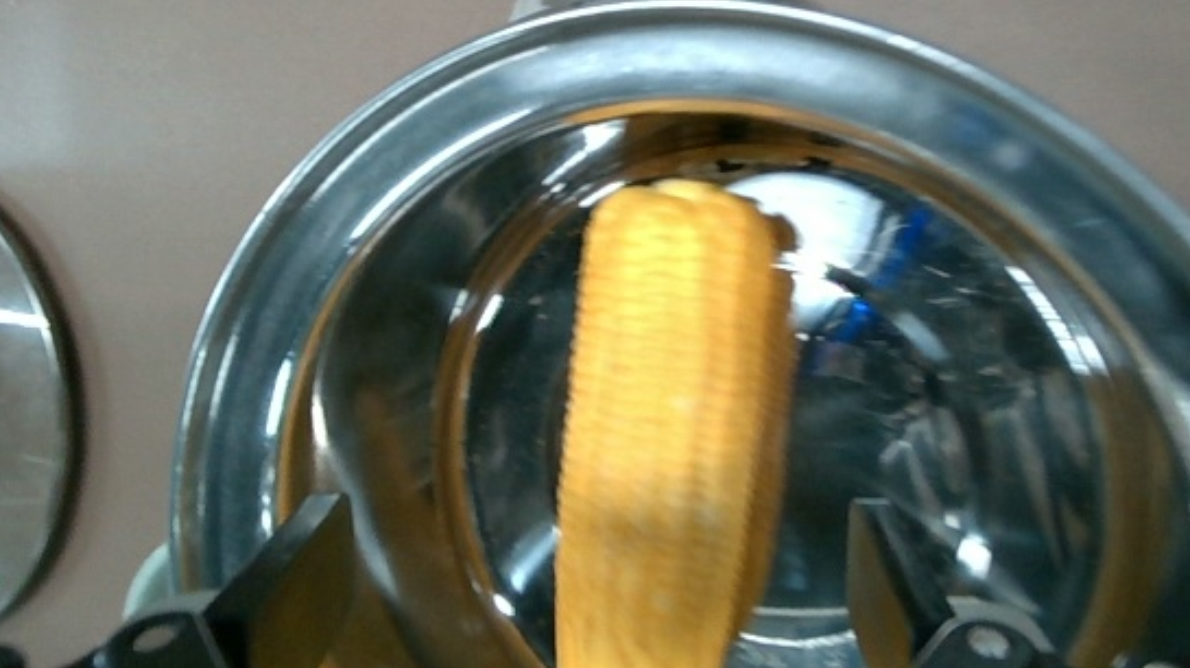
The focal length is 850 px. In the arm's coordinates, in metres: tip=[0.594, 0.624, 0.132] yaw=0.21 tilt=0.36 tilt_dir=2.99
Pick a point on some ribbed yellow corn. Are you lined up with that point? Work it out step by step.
Ribbed yellow corn: at (673, 428)
Going straight down, the gripper lands at: (656, 479)
Error right in the picture ≈ 0.004 m
Error up in the picture ≈ 0.011 m
Picture right, in the arm's axes = (cos(yaw), sin(yaw)) = (cos(0.21), sin(0.21)) = (0.978, 0.208)
Picture up, in the arm's axes = (-sin(yaw), cos(yaw)) = (-0.208, 0.978)
Move = error right · picture right + error up · picture up = 0.004 · (0.978, 0.208) + 0.011 · (-0.208, 0.978) = (0.002, 0.012) m
Goal = tip + move = (0.594, 0.624) + (0.002, 0.012) = (0.596, 0.636) m
Length of the move = √(0.002² + 0.012²) = 0.012 m
Lined up (within 0.02 m)? 0.012 < 0.02, so yes
